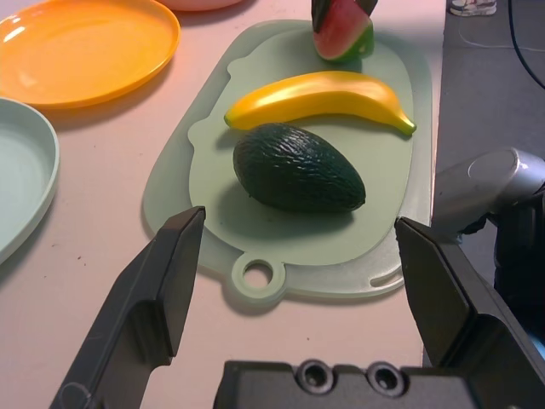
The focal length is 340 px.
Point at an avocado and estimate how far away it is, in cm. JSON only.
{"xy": [298, 168], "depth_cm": 20.7}
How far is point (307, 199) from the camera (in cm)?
21.4
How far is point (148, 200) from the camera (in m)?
0.256
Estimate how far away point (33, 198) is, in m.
0.254
